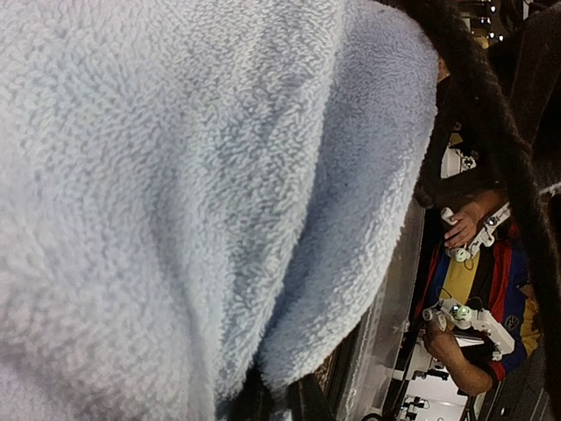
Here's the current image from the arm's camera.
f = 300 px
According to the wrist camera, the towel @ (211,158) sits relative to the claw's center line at seven centimetres up.
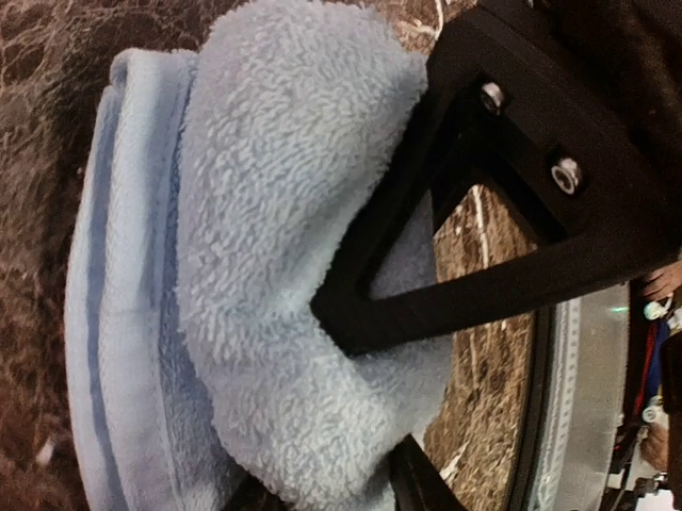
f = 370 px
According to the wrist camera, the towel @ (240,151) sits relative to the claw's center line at eight centimetres up.
